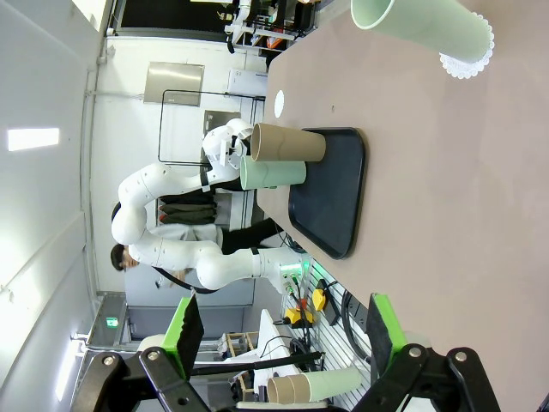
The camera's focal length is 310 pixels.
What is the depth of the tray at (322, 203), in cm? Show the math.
True size ≈ 26.4 cm
Edges: (316, 245), (337, 128)
Apparent size = √((337 − 316)² + (245 − 128)²) = 119 px
Depth = focal length × true size / apparent size = 310 × 26.4 / 119 = 68.8 cm
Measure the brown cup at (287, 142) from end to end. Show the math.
True size ≈ 16.8 cm
Edges: (251, 142), (325, 142)
Apparent size = 325 − 251 = 74 px
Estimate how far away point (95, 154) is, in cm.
386.1
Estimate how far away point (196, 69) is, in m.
3.946
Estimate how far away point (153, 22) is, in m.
3.621
